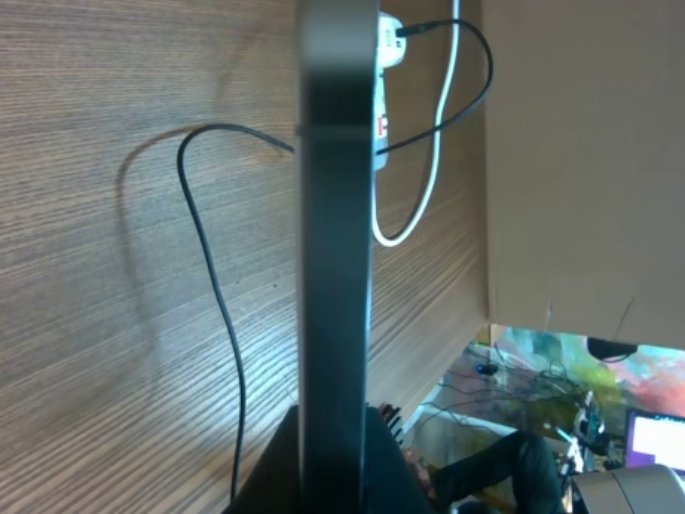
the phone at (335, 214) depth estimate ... 2.2 inches.
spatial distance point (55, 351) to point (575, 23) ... 30.2 inches.
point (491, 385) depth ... 90.6 inches.
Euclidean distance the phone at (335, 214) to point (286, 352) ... 16.4 inches.
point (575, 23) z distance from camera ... 27.5 inches.
